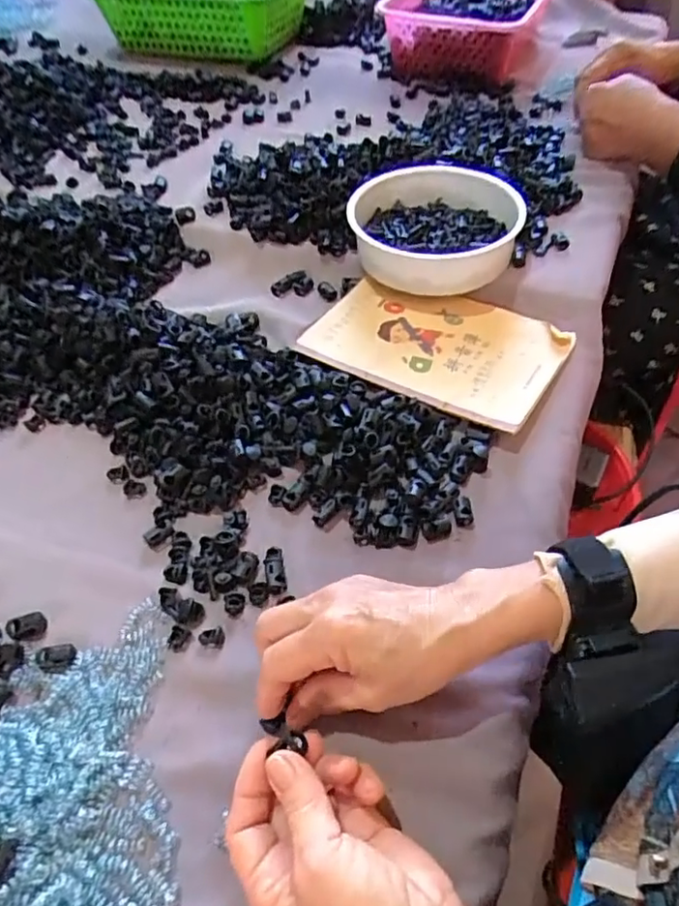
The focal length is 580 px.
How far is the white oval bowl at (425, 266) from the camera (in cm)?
57.1
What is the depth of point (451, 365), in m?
0.505
